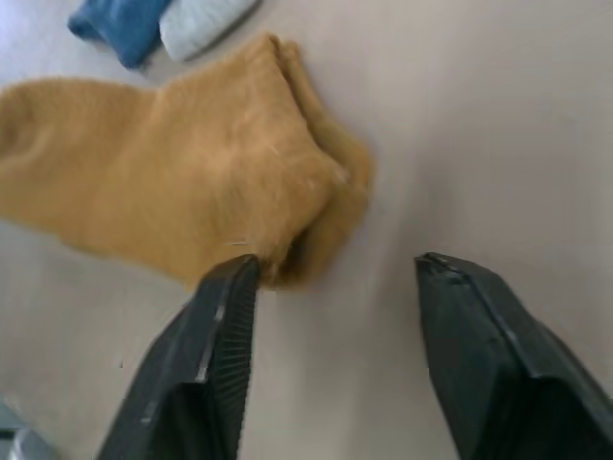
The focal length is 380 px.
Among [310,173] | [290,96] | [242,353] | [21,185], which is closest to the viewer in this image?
[242,353]

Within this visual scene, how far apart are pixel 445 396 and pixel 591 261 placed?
0.159 ft

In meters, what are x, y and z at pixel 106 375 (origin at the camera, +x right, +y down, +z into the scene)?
(-0.081, 0.060, 0.156)

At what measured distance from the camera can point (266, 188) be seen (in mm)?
104

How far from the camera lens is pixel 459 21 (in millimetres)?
124

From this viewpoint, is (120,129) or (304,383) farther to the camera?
(120,129)

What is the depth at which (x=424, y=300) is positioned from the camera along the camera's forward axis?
0.312 feet

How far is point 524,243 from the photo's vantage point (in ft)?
0.314

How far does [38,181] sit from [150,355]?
0.451ft

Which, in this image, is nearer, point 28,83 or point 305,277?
point 305,277

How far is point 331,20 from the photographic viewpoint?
14.7 centimetres

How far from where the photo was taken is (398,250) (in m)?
0.109

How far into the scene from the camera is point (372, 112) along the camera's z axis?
0.416 ft

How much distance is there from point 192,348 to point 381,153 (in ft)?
0.276

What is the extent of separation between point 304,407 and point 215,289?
0.056 metres

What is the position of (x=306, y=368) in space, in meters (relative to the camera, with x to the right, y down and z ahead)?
(0.002, 0.041, 0.111)

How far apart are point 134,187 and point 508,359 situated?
0.133 meters

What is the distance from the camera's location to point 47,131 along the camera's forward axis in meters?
0.164

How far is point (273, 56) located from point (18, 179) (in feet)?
0.403

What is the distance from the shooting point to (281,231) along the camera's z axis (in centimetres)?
10.0

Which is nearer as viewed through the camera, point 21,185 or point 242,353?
point 242,353

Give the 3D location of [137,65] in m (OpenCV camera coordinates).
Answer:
(-0.089, -0.089, 0.203)

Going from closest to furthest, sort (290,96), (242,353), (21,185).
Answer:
1. (242,353)
2. (290,96)
3. (21,185)
